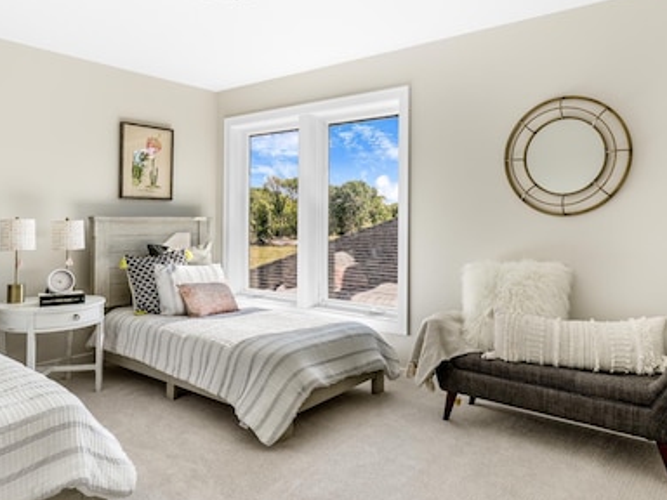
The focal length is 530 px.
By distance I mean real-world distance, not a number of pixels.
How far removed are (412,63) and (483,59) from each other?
1.81 feet

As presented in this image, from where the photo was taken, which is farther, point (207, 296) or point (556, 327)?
point (207, 296)

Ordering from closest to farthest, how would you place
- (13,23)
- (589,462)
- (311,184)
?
(589,462) → (13,23) → (311,184)

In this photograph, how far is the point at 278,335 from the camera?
3262mm

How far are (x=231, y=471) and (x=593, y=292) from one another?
221 cm

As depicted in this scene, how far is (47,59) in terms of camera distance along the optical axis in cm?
390

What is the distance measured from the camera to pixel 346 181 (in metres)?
4.51

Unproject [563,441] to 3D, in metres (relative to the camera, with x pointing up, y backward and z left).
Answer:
(-1.01, -2.95, -1.23)

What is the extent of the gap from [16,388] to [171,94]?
3.31 metres

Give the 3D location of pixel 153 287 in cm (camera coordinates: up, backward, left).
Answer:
(-27, -406, 136)

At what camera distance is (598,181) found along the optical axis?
3080 mm

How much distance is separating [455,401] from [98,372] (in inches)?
94.6

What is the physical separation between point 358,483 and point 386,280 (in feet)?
6.54

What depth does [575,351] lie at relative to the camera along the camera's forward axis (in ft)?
9.17

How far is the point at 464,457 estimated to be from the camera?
2.76 meters

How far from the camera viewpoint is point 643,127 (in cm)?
293

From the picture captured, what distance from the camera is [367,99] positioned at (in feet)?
13.3

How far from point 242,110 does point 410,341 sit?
2609 millimetres

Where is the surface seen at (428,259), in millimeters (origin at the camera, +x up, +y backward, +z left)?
(-58, -3810, -671)

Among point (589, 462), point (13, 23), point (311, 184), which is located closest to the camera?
point (589, 462)

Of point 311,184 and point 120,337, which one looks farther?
point 311,184

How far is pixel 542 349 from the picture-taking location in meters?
2.86
